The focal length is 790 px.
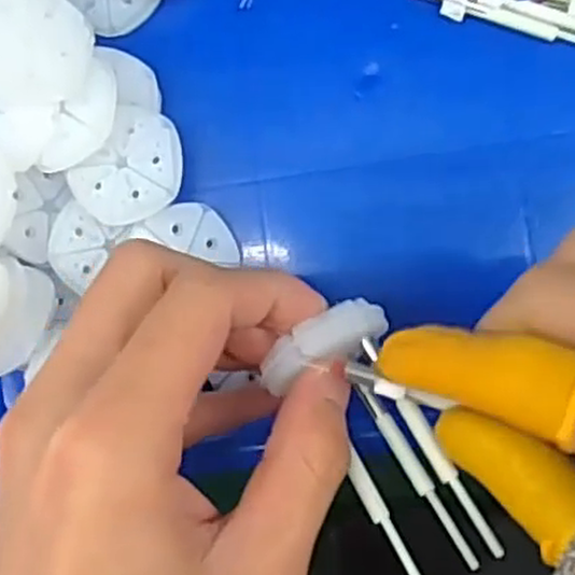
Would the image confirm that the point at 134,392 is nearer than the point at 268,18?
Yes

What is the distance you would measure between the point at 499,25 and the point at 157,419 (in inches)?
7.25

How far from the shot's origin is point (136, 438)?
0.170 m

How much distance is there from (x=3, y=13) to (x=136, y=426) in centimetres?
14.0

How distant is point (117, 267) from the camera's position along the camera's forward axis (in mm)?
201

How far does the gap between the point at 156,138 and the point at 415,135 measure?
90mm

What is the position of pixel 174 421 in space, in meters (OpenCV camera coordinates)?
(-0.026, 0.030, 0.177)

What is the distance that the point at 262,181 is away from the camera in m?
0.283

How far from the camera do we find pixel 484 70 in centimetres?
27.4

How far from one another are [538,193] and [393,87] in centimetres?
6.2

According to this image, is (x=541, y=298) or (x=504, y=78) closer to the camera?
(x=541, y=298)

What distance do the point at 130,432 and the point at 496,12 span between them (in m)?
0.192

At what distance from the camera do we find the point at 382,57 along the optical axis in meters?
0.276

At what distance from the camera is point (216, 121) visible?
279mm

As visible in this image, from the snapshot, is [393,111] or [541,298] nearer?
[541,298]

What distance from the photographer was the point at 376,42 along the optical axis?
0.276 meters

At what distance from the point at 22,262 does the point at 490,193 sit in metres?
0.163

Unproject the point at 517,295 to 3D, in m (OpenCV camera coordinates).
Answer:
(0.055, 0.002, 0.193)

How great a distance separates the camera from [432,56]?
0.276 metres

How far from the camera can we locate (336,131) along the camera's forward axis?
0.919ft

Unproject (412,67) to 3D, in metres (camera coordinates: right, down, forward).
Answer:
(0.043, -0.076, 0.276)
